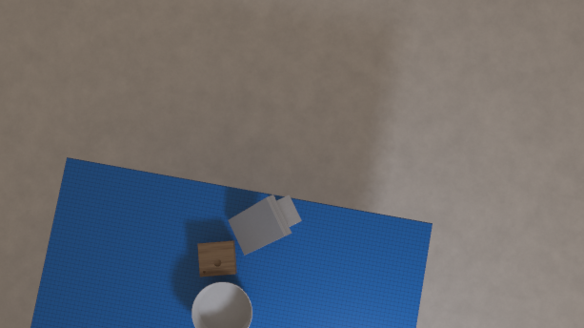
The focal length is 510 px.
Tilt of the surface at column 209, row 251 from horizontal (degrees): 0°
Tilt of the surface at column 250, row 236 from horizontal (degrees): 49°
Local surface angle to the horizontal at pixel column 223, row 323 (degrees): 0°
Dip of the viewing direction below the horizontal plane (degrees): 82°
